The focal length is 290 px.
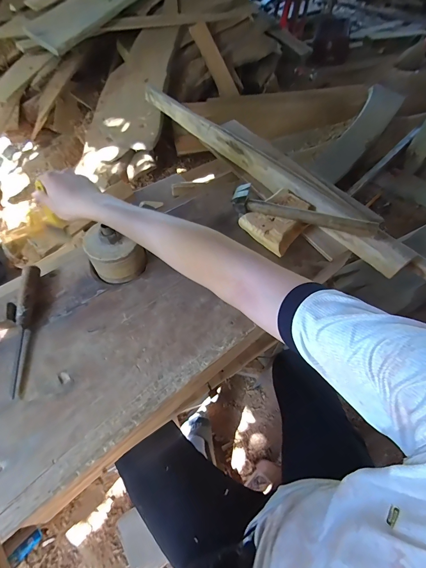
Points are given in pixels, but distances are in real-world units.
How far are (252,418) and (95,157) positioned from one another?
1.52 m

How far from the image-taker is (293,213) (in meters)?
0.56

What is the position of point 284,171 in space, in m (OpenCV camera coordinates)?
(0.164, -0.256, 0.660)

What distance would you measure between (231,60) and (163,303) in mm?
2439

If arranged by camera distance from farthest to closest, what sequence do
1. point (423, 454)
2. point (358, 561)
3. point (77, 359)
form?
point (77, 359), point (358, 561), point (423, 454)

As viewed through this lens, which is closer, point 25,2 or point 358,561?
point 358,561

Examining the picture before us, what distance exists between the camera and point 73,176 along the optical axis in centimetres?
45.7

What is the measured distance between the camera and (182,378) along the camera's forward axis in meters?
0.47

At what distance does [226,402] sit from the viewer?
1.14 metres

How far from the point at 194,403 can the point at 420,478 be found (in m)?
1.01

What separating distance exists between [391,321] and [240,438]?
3.253 ft

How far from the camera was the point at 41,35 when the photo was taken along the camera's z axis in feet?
5.38

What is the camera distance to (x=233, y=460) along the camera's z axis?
1.05m

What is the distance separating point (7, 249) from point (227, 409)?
2.974ft

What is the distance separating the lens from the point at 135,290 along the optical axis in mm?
557

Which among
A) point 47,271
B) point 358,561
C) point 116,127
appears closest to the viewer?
point 358,561

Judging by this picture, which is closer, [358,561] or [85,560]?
[358,561]

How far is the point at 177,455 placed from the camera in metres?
0.59

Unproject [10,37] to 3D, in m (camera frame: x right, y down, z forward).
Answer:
(-1.166, -1.418, 1.665)

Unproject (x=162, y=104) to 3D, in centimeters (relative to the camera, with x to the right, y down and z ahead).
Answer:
(-14.6, -52.4, 84.5)

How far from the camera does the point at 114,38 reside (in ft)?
6.51

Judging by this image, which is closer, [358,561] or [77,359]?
[358,561]

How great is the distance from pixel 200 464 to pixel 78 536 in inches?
27.24
